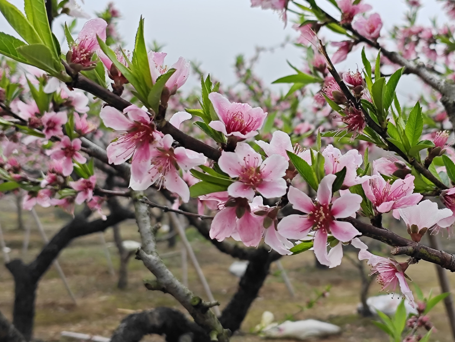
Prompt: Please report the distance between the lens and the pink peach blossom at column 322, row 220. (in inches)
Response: Approx. 8.0 in.

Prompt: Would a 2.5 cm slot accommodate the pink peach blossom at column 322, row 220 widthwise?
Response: No.

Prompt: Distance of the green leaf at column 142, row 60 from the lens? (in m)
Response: Approx. 0.195 m.

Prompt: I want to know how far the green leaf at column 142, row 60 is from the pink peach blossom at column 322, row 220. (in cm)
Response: Approx. 11.1 cm.

